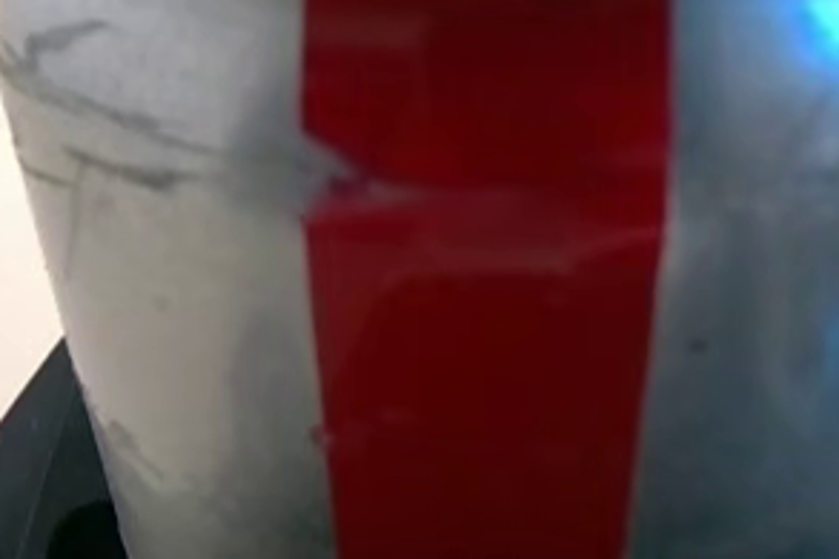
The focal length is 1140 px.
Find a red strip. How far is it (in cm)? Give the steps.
Position in the image: (491, 87)
Edges: (313, 288), (654, 288)
Size in the image = 654 - 313 = 341 px
Real size ≈ 1.7 cm
Depth = focal length · real size / size in the image = 1140 · 1.7 / 341 = 5.7 cm
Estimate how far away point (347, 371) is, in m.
0.06
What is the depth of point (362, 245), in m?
0.06
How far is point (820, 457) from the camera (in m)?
0.07
